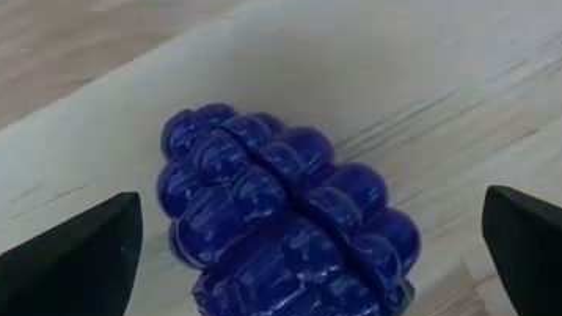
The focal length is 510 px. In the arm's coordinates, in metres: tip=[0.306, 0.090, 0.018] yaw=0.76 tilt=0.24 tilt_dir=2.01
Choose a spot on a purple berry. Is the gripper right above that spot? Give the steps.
Purple berry: pixel (288, 247)
Going straight down, the gripper lands at: (310, 212)
Error right in the picture ≈ -0.006 m
Error up in the picture ≈ -0.002 m
Picture right, in the arm's axes = (cos(yaw), sin(yaw)) = (cos(0.76), sin(0.76)) = (0.725, 0.689)
Picture up, in the arm's axes = (-sin(yaw), cos(yaw)) = (-0.689, 0.725)
Move = error right × picture right + error up × picture up = -0.006 × (0.725, 0.689) + (-0.002) × (-0.689, 0.725) = (-0.003, -0.006) m
New position = tip + move = (0.306, 0.090) + (-0.003, -0.006) = (0.303, 0.084) m
Length of the move = √((-0.003)² + (-0.006)²) = 0.007 m
Lined up (within 0.02 m)? 0.007 < 0.02, so yes
